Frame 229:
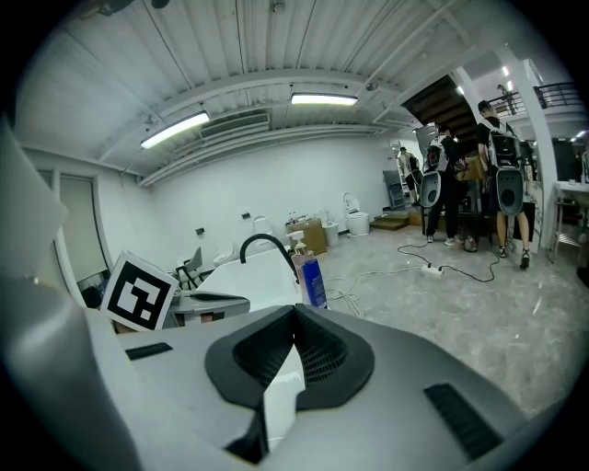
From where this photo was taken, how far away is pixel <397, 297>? about 3.2 ft
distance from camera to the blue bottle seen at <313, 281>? about 1.2 ft
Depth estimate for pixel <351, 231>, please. about 10.0 ft
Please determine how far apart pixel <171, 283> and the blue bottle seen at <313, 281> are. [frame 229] about 1.0 ft
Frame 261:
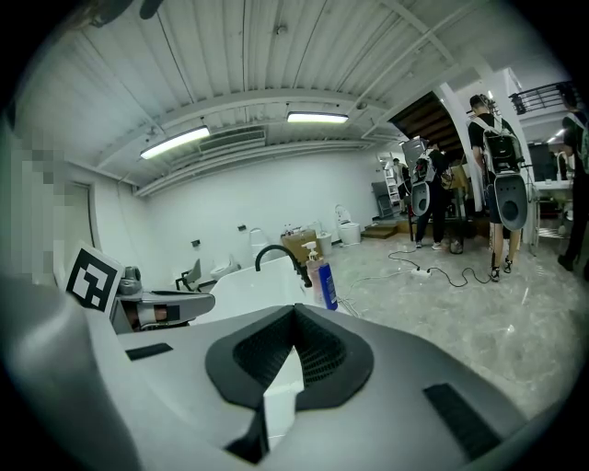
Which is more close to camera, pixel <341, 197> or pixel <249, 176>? pixel <249, 176>
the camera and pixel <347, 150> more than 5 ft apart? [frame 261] yes
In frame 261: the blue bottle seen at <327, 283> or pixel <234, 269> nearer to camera the blue bottle seen at <327, 283>
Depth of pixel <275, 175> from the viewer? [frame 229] about 9.5 ft
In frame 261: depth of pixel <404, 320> about 2.6 ft
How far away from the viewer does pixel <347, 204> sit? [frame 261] about 11.5 ft
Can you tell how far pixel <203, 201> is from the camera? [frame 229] about 8.9 ft
